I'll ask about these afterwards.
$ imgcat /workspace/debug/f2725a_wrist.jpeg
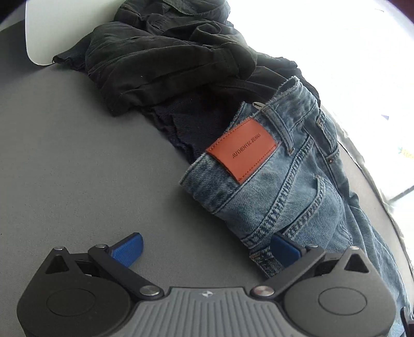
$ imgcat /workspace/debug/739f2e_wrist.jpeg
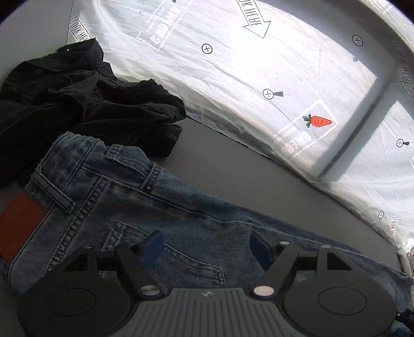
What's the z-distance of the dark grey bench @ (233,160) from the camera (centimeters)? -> 41
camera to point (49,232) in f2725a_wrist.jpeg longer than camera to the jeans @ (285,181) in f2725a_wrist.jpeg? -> No
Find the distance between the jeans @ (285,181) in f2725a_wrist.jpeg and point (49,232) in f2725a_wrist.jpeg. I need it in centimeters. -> 22
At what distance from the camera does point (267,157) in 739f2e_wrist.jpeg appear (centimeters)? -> 48
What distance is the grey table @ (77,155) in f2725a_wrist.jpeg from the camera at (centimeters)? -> 17
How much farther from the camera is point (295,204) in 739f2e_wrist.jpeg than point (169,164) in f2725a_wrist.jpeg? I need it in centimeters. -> 18
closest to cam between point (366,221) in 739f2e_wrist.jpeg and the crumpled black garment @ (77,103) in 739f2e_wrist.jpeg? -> crumpled black garment @ (77,103) in 739f2e_wrist.jpeg
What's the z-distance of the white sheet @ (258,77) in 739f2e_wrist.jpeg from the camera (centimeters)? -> 40
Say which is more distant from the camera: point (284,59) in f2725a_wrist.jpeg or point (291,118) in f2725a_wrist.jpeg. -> point (284,59) in f2725a_wrist.jpeg
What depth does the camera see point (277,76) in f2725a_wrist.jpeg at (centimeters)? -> 24
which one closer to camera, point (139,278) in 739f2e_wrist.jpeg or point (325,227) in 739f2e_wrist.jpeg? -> point (139,278) in 739f2e_wrist.jpeg
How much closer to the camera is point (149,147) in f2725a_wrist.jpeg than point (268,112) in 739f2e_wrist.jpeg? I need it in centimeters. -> 24
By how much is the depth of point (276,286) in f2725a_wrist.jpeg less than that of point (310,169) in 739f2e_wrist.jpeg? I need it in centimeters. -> 42
